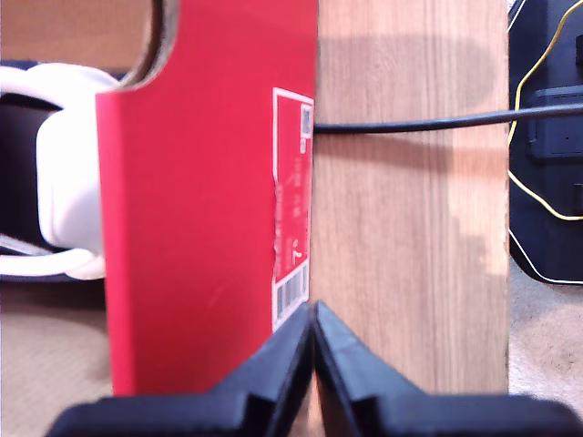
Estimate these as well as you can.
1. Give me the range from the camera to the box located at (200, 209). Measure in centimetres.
About 10 cm.
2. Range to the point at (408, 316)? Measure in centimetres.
Around 18 cm.
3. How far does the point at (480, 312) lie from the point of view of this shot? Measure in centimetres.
That's 17 cm.
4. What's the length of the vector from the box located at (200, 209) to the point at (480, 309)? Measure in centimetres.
Estimated: 12 cm.
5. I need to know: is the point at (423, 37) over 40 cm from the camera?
nope
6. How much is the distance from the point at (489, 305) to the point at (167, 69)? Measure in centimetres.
About 15 cm.
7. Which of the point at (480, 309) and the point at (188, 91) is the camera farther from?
My answer is the point at (480, 309).
